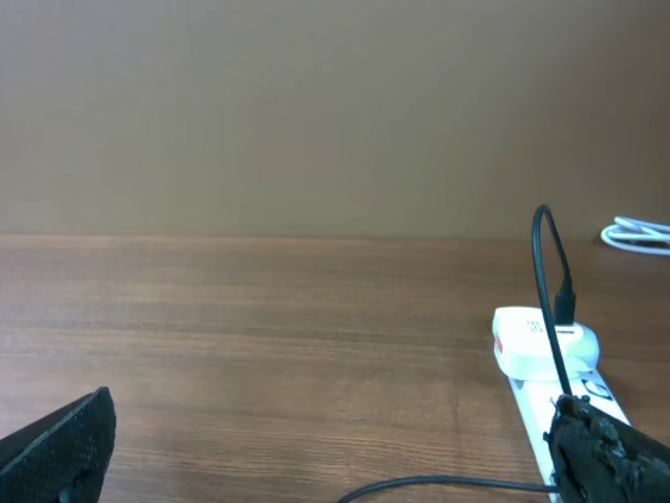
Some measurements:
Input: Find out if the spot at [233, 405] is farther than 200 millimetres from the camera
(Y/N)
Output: Y
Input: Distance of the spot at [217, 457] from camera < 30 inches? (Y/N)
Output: Y
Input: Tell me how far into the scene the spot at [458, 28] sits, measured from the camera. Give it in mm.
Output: 521 millimetres
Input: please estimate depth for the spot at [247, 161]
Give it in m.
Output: 0.612 metres
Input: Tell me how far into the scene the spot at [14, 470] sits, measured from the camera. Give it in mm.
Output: 66 millimetres
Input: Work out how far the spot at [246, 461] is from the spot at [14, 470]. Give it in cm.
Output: 26.7 centimetres
